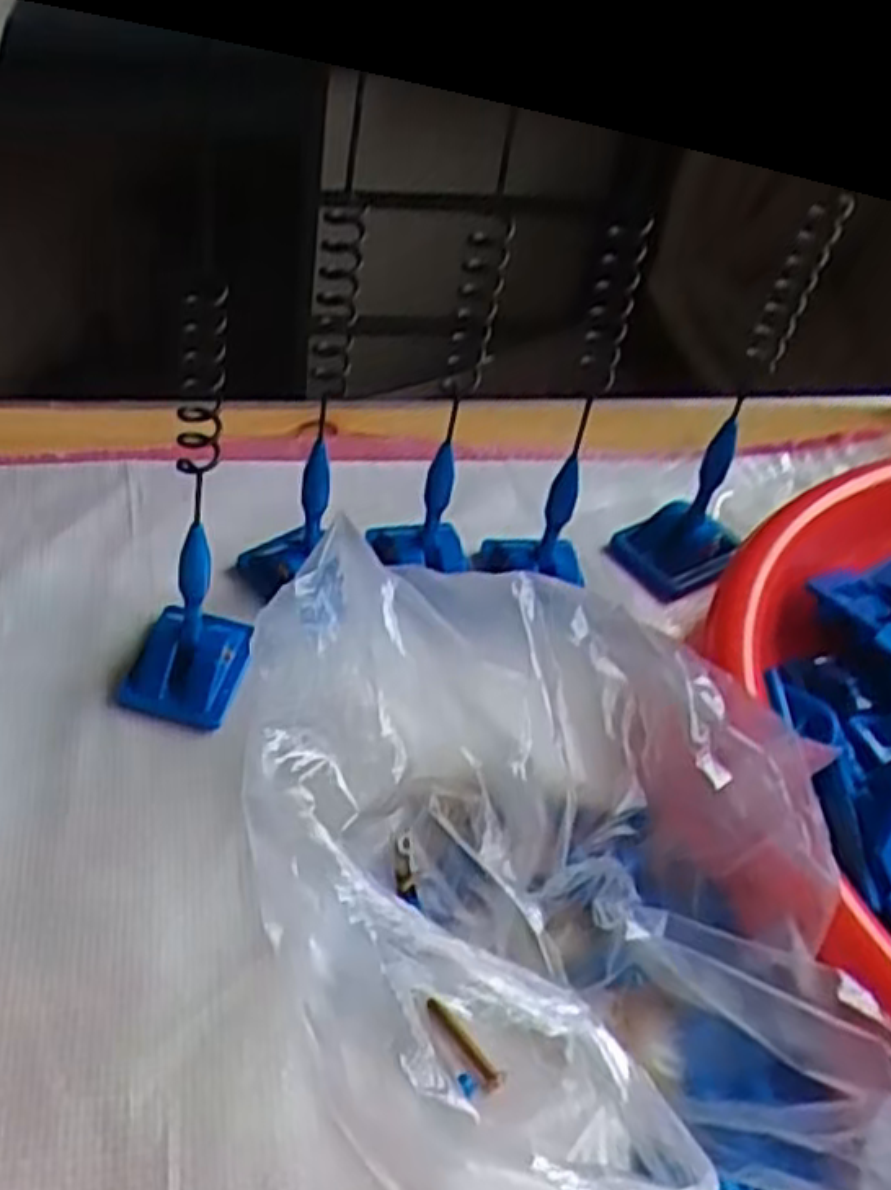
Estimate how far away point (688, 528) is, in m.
0.347
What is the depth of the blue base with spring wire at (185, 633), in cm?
30.8
